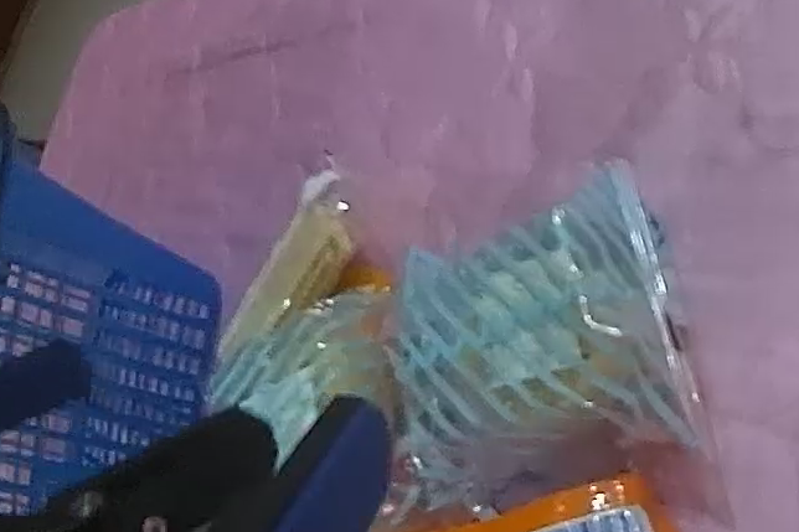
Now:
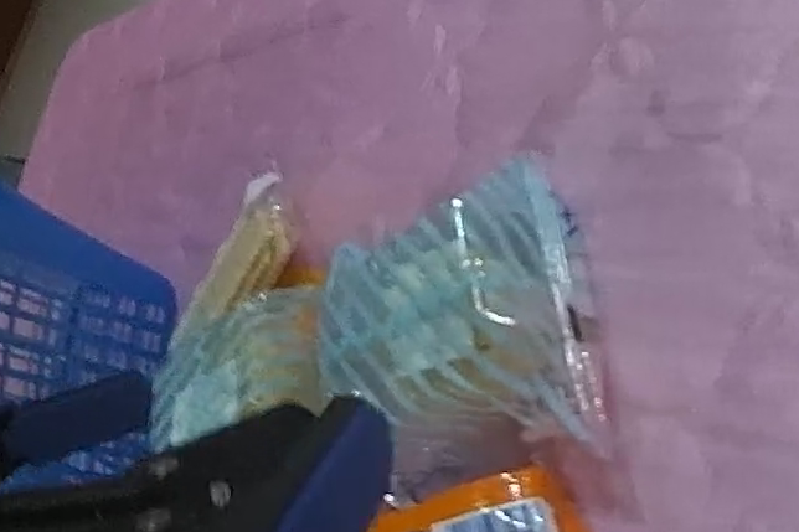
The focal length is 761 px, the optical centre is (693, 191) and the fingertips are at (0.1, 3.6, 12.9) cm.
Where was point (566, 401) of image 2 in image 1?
[672, 408]
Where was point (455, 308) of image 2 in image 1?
[559, 318]
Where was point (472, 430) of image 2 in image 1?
[561, 438]
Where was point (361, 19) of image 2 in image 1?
[422, 17]
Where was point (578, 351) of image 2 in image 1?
[677, 360]
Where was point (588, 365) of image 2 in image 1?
[685, 373]
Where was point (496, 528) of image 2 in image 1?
out of view
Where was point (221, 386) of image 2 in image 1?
[294, 396]
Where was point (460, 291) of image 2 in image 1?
[564, 301]
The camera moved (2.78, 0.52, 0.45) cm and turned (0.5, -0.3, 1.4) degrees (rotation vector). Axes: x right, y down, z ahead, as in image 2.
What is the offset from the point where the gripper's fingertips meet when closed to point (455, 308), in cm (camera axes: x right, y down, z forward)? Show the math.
In image 1: (559, 318)
Lens distortion: small
Corrected for the turn = (559, 318) rotated by (-0.5, 0.3, -1.4) degrees = (566, 328)
Shift in x = 566 - 455 = 111 px
Pixels from centre = 566 - 693 = -127 px
Depth = (focal length * move right - pixels from centre * move ahead) / shift = (761 * 2.78 - (-127) * 0.45) / 111 = (2115.58 - (-57.15)) / 111 = 2172.73 / 111 = 19.6 cm
Right of the camera ~ -6.4 cm
Down from the camera ~ 3.2 cm
From the fingertips = (right, down, depth) - fingertips = (-6.4, 3.2, 19.6) - (0.1, 3.6, 12.9) = (-6.5, -0.4, 6.7) cm
Is that point where the fingertips would close? no
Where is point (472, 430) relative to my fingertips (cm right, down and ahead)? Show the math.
In image 1: (561, 438)
Lens distortion: too large to triangulate
Depth by eye ~ 19.7 cm
Right of the camera ~ -6.1 cm
Down from the camera ~ 6.6 cm
From the fingertips = (right, down, depth) - fingertips = (-6.1, 6.6, 19.7) - (0.1, 3.6, 12.9) = (-6.2, 3.0, 6.8) cm
Is that point where the fingertips would close? no
